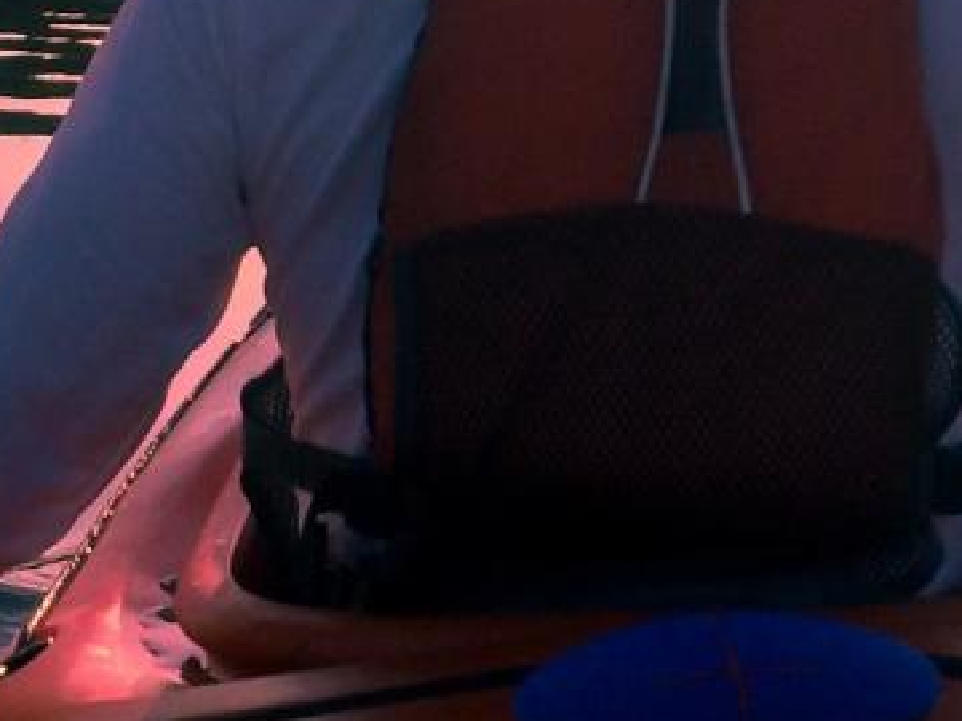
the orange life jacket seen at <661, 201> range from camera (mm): 2021
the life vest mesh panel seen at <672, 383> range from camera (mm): 1993
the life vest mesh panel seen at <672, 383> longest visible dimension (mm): 318
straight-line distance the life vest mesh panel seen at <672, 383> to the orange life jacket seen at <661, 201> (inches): 4
